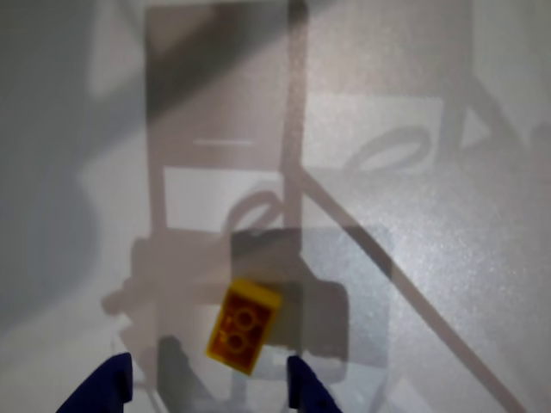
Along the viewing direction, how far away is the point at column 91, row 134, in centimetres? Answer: 14.1 cm
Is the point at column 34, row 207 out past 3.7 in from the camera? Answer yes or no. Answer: yes
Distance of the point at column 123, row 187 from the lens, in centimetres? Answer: 14.2 cm
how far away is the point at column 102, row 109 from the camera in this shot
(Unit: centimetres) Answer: 13.9 cm
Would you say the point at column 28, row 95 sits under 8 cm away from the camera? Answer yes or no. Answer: no
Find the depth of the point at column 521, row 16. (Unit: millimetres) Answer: 105 mm
